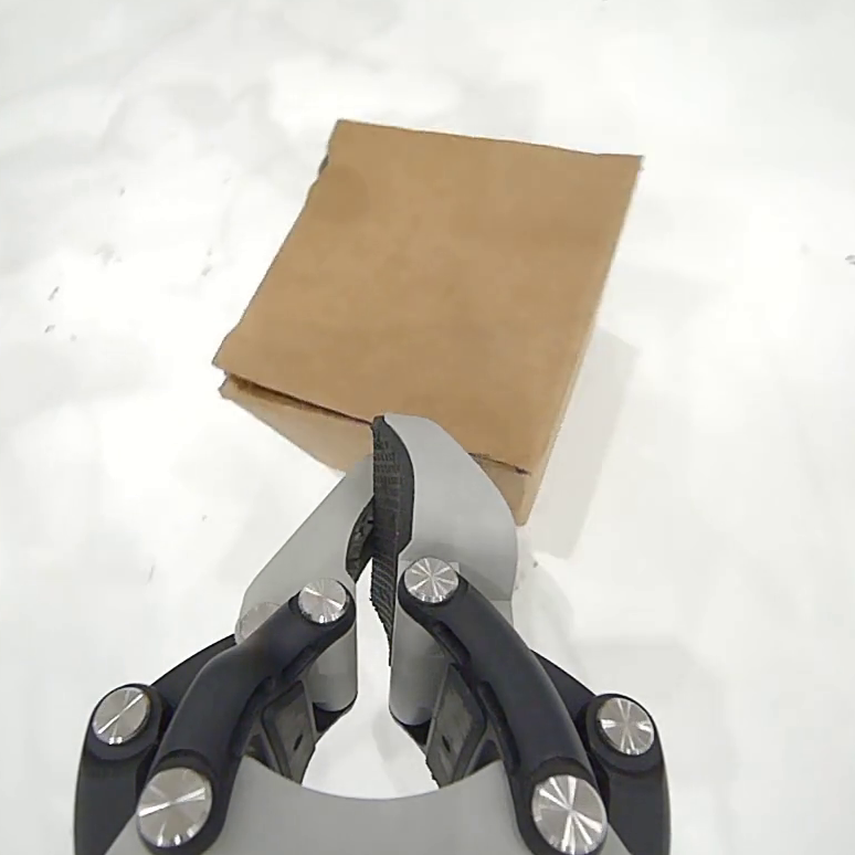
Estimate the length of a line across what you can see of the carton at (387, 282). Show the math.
Real span ≈ 8.0 cm
Opposite edges: (278, 250), (589, 343)
Span in pixels = √((589 − 278)² + (343 − 250)²) = 325 px
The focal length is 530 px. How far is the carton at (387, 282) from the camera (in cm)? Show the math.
Distance from the camera = focal length × real span / span in pixels = 530 × 8.0 / 325 = 13.0 cm
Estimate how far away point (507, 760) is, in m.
0.062
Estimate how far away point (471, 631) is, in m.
0.073
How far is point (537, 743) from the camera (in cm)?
6.2
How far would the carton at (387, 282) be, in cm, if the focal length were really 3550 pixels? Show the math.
Distance from the camera = focal length × real span / span in pixels = 3550 × 8.0 / 325 = 87.4 cm
